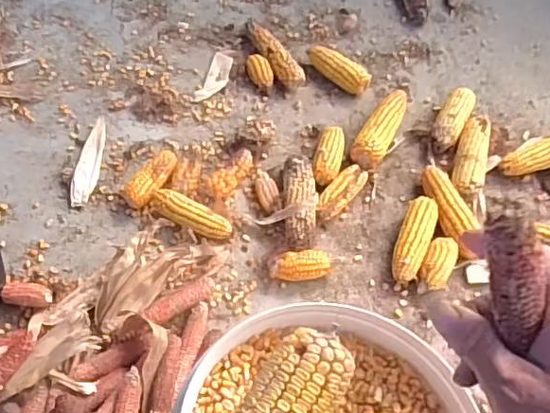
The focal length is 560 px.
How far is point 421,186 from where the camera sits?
978 mm

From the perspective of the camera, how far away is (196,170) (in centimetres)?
91.3

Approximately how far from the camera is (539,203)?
985mm

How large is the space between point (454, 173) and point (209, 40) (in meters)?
0.536

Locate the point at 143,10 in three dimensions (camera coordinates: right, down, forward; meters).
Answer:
(-0.276, -0.405, 1.177)

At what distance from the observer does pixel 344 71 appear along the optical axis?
3.528 feet

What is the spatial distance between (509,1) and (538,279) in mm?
1229

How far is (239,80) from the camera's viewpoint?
1085 millimetres

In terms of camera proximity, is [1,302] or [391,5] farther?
[391,5]

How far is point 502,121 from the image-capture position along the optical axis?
3.594ft

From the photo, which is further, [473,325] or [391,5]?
[391,5]

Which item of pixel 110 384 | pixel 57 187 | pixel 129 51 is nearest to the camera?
pixel 110 384

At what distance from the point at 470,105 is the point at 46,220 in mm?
752

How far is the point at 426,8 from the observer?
125.5cm

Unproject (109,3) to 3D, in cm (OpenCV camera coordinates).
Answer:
(-34.7, -42.3, 117.3)

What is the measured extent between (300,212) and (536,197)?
40.9 centimetres

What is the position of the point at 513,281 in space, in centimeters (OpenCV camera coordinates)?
(10.5, 3.4, 26.6)

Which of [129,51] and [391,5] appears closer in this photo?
[129,51]

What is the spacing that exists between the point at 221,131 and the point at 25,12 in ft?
1.698

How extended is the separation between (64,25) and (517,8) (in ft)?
3.143

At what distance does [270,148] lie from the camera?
0.983 meters

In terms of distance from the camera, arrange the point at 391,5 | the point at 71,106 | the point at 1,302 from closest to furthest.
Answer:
1. the point at 1,302
2. the point at 71,106
3. the point at 391,5

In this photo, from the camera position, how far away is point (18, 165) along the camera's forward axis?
90.5 centimetres
